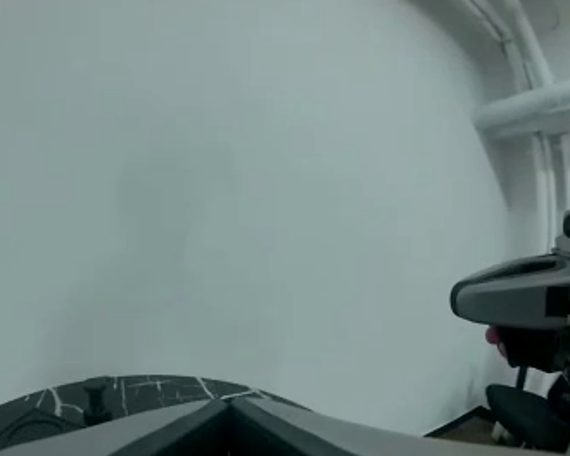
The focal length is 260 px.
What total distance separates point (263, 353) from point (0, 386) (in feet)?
2.668

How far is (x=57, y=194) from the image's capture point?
528 mm

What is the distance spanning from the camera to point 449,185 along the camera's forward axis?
132.3 centimetres

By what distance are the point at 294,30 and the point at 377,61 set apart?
0.436 meters

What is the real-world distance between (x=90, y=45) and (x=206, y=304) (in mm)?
885

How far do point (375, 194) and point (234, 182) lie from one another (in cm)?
57.8

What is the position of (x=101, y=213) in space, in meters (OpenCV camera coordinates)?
(-0.479, -0.052, 0.582)

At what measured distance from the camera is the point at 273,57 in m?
0.885

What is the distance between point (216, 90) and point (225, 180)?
29.9 cm

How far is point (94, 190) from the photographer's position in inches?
22.73

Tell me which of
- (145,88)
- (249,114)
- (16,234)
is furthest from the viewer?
(249,114)

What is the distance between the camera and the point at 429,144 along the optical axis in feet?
4.149

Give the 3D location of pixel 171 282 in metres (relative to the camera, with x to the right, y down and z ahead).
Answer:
(-0.308, 0.147, 0.655)

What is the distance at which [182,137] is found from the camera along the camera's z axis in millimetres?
707

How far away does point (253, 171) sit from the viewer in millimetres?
804

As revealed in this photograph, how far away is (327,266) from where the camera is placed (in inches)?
35.77

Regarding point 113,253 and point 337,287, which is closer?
point 113,253

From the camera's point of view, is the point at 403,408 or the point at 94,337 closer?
the point at 94,337

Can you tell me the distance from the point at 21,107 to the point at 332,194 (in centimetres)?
102.4

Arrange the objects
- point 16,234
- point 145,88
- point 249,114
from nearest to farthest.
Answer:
point 16,234
point 145,88
point 249,114

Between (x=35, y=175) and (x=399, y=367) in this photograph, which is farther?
(x=399, y=367)

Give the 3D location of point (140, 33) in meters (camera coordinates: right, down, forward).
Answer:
(-0.424, -0.647, 0.669)

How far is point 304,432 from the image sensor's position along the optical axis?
6.5 centimetres
